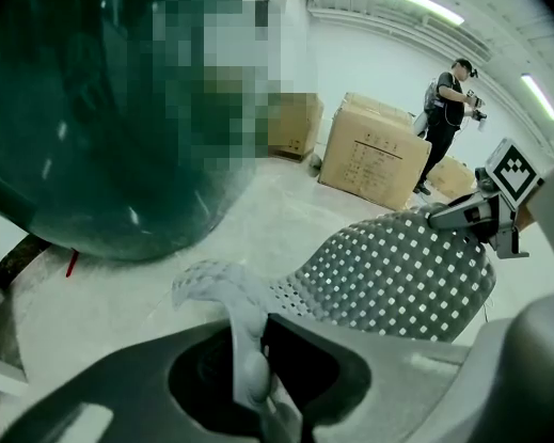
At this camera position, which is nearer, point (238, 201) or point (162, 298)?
point (162, 298)

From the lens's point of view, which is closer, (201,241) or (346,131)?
(201,241)

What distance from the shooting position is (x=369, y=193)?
91.2 centimetres

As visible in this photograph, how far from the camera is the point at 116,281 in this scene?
0.284 m

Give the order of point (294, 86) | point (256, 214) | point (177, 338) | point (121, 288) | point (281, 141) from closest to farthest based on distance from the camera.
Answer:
point (177, 338) → point (121, 288) → point (256, 214) → point (281, 141) → point (294, 86)

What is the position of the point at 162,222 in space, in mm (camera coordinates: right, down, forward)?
(-252, -1, 308)

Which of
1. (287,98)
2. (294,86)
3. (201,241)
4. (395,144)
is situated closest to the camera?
(201,241)

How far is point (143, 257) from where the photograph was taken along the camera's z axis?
1.091 feet

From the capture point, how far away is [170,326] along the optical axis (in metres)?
0.248

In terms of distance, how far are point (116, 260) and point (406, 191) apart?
1.335 meters

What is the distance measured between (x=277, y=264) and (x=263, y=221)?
19.6 cm

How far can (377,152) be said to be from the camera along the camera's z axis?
30.67 inches

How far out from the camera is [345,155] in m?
0.855

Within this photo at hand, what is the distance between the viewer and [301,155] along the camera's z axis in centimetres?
126.6

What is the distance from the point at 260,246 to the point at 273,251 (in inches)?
1.69

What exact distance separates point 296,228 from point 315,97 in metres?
1.017

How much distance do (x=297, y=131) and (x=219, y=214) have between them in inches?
39.28

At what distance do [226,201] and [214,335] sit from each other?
0.511 m

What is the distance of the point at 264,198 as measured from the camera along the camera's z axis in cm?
72.9

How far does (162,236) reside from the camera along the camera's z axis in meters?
0.331

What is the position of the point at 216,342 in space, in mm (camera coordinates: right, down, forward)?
(-29, 59, 63)

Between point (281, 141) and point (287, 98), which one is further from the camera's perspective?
point (281, 141)

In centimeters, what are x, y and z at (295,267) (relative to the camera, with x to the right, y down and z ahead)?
(5.2, 12.9, 44.4)
